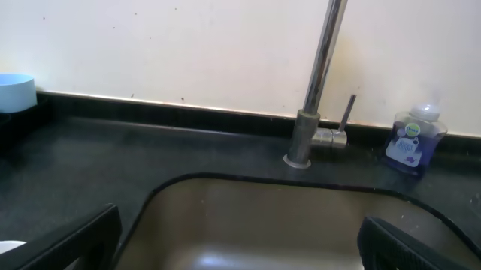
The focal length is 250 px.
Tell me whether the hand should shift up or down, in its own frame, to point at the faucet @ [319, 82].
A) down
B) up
A) down

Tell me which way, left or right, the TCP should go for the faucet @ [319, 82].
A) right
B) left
A) right

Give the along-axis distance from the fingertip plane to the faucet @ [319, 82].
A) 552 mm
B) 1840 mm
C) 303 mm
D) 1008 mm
C) 303 mm

